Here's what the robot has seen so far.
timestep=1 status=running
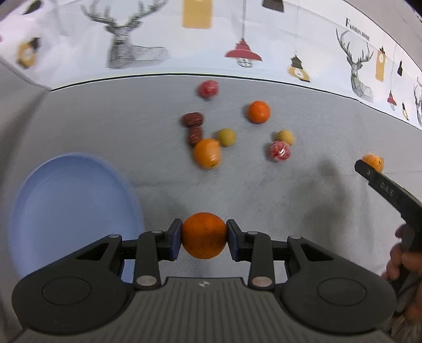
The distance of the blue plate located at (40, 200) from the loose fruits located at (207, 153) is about two hundred thirty-nine millimetres.
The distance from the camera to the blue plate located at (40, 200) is one hundred ninety-two millimetres.
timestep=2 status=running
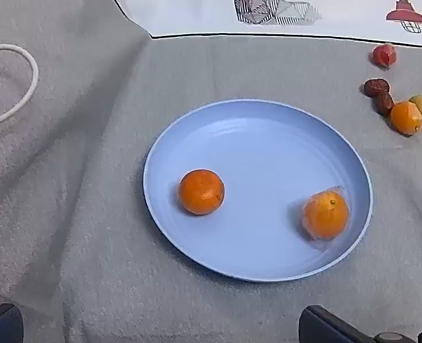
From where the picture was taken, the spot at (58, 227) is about two hundred seventy-five millimetres away.
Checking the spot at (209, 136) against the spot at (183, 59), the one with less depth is the spot at (209, 136).
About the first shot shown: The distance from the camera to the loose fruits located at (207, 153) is two hundred forty-three millimetres.
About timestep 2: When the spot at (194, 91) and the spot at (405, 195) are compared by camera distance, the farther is the spot at (194, 91).
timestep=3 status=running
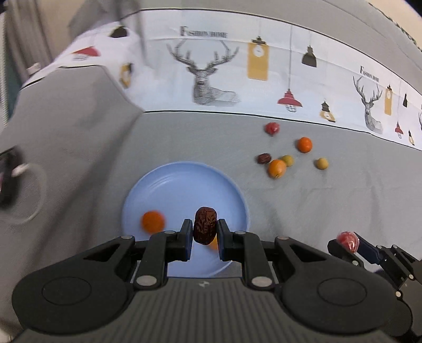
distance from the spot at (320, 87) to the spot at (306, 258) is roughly six hundred eleven millimetres
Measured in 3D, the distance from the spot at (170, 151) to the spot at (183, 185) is eighty-four millimetres.
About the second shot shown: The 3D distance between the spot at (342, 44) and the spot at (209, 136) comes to two hundred seventy-one millimetres.
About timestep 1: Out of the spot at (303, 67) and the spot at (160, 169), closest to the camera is the spot at (160, 169).
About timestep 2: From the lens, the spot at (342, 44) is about five hundred fifty-two millimetres away.
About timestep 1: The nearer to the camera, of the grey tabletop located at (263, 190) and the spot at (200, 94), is the grey tabletop located at (263, 190).
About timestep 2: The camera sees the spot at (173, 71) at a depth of four hundred ninety-six millimetres.
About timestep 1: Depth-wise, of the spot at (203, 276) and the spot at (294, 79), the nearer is the spot at (203, 276).
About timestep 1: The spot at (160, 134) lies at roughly two hundred sixty-nine millimetres from the camera.
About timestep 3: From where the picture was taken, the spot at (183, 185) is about three hundred forty-five millimetres away.
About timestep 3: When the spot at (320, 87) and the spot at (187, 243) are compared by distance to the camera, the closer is the spot at (187, 243).
